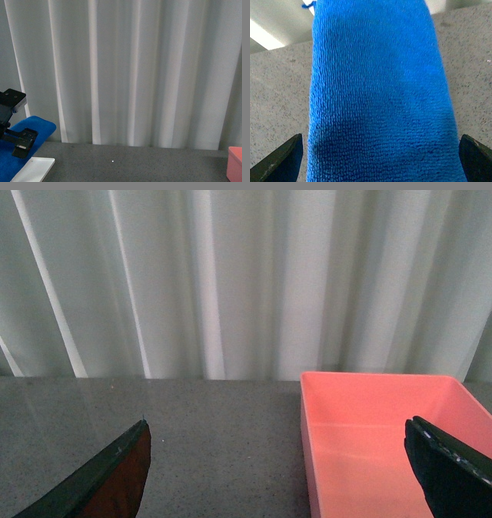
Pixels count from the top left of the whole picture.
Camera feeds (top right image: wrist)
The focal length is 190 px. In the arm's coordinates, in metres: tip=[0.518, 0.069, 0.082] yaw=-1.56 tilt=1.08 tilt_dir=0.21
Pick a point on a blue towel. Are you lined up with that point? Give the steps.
Blue towel: at (376, 94)
Spot straight below the gripper: (380, 145)
Error right in the image ≈ -0.001 m
Error up in the image ≈ 0.032 m
Image right, in the arm's axes = (cos(yaw), sin(yaw)) = (cos(-1.56), sin(-1.56)) = (0.011, -1.000)
Image up, in the arm's axes = (-sin(yaw), cos(yaw)) = (1.000, 0.011)
Move = error right * image right + error up * image up = -0.001 * (0.011, -1.000) + 0.032 * (1.000, 0.011) = (0.032, 0.001) m
Target = tip + move = (0.518, 0.069) + (0.032, 0.001) = (0.550, 0.070) m
Distance to move = sqrt(0.032^2 + 0.001^2) = 0.032 m
Lined up (within 0.02 m)? 0.032 >= 0.02, so no
